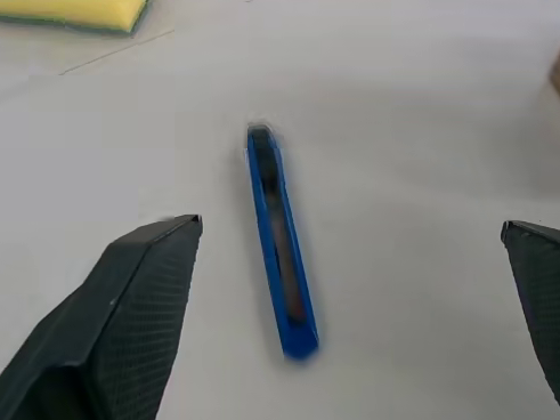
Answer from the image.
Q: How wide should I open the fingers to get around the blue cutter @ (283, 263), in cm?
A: 1.4
